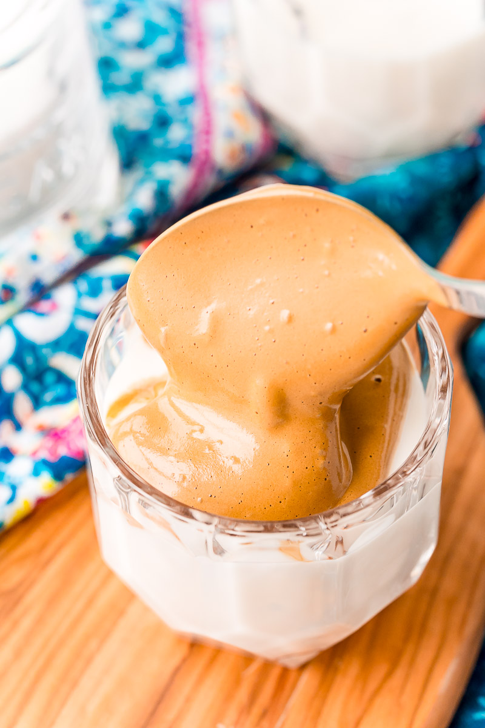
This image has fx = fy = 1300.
> How far is the glass cup near (265, 557) located from the clear glass rim near (249, 525)? Answer in a sentence.
The 3D distance between the glass cup near (265, 557) and the clear glass rim near (249, 525) comes to 1.1 centimeters.
> For a two-finger grasp, how wide is the clear glass rim near (249, 525)? Answer in a sentence.
In reality, the clear glass rim near (249, 525) is 7.5 centimeters wide.
> Before the grasp: does the glass cup near (265, 557) fit within a 15 centimeters grip aperture? (Y/N)
Y
> Could you tell me whether the dollop of whipped coffee near (273, 353) would fit into a gap 3 centimeters wide? (Y/N)
N
